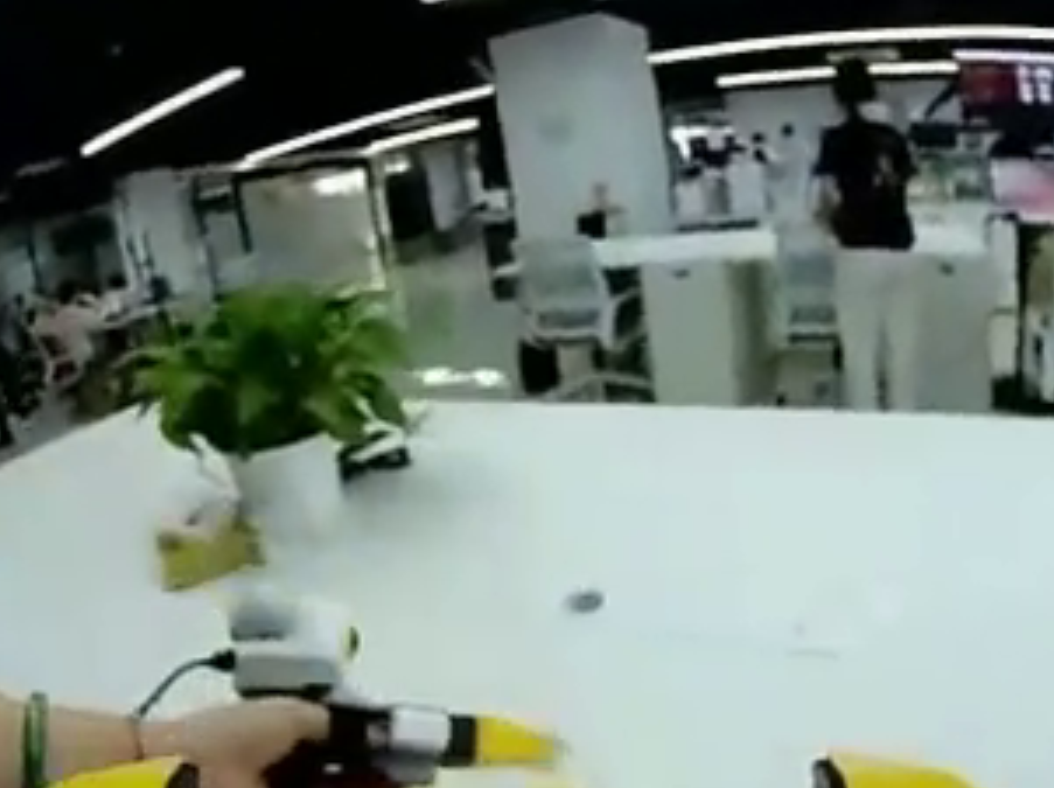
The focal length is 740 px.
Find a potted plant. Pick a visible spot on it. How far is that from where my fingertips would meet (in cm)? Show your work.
Where the fingertips would meet: pixel (564, 749), depth ≈ 12.8 cm
Potted plant: pixel (274, 379), depth ≈ 87.3 cm
Forward = object depth − fingertip depth = 87.3 − 12.8 = 74.5 cm
Right of the fingertips ≈ -28.9 cm
Down from the fingertips ≈ -13.7 cm
Total distance = √(forward² + right² + down²) = √(74.5² + (-28.9)² + (-13.7)²) = 81.1 cm
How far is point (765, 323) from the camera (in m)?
3.447
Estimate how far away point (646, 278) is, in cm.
327.5
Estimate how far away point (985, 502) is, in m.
0.728
